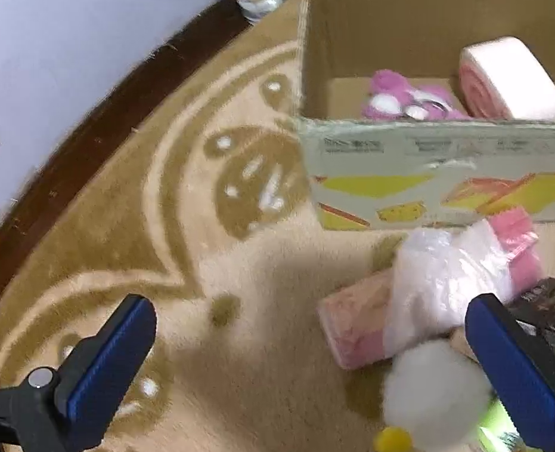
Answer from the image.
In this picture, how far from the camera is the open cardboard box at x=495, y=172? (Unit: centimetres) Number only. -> 15.8
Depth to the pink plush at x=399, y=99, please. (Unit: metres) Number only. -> 0.194
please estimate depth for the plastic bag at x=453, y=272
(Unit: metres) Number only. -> 0.188
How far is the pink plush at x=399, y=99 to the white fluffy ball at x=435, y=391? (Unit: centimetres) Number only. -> 15.7
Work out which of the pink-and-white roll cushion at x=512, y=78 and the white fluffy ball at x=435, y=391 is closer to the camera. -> white fluffy ball
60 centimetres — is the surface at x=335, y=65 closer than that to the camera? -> Yep.
